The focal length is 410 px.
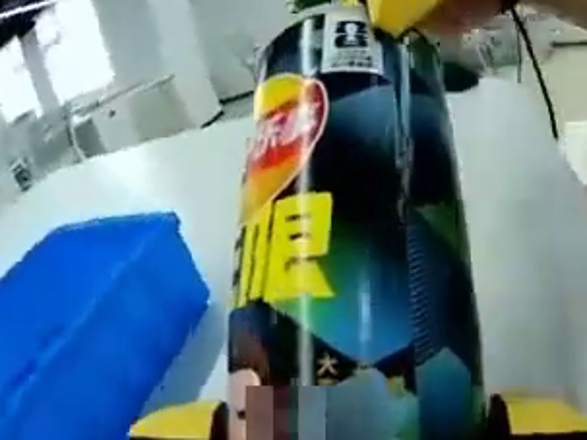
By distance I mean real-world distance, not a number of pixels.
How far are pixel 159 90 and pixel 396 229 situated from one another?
418.3 cm

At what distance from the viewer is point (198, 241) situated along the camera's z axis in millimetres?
397

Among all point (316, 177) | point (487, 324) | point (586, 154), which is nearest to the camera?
point (316, 177)

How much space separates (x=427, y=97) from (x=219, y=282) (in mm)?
248

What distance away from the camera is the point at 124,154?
0.876 m

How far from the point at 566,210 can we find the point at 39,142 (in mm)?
2780

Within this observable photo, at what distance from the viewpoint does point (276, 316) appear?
8.6cm

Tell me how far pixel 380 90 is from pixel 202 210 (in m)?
0.371

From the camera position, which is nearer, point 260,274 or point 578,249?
point 260,274

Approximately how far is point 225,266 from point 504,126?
1.107 feet

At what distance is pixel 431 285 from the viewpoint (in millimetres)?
88

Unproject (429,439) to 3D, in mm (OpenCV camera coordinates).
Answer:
(26, 46, 72)

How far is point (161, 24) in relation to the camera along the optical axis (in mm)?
3772

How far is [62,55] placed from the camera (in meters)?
4.733

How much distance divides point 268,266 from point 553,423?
0.078 meters

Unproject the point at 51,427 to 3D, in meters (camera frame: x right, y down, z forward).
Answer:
(-0.125, 0.101, 0.157)

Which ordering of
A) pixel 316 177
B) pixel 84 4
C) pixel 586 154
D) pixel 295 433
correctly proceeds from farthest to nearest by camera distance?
pixel 84 4 > pixel 586 154 > pixel 316 177 > pixel 295 433

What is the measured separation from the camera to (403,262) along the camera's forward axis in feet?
0.287

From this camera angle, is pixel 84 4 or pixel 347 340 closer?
pixel 347 340

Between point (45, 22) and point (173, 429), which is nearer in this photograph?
point (173, 429)

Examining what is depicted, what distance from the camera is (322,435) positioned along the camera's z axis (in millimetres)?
72

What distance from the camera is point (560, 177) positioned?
293 millimetres

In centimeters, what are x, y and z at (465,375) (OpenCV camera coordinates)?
(3.9, 3.6, 8.3)
